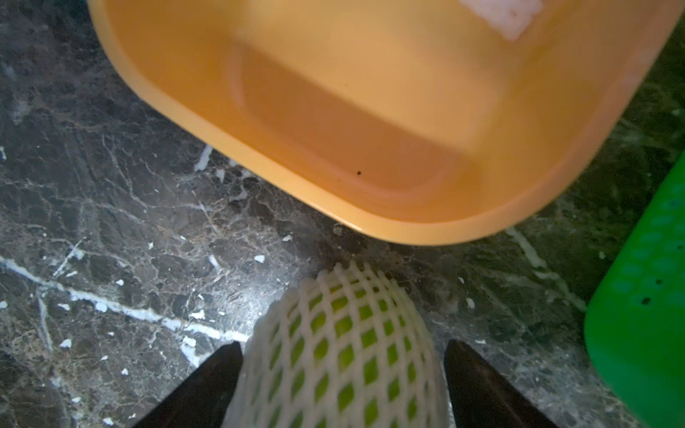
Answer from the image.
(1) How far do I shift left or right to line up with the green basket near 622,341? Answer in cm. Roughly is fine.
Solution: 11 right
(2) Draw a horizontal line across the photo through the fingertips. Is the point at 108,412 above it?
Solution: no
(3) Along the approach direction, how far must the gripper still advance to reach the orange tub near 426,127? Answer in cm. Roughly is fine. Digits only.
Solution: 7
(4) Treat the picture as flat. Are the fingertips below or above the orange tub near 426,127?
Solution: below
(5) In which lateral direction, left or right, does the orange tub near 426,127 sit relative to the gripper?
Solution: right
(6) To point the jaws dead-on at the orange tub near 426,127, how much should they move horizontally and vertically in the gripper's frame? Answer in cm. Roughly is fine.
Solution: 4 right and 7 up
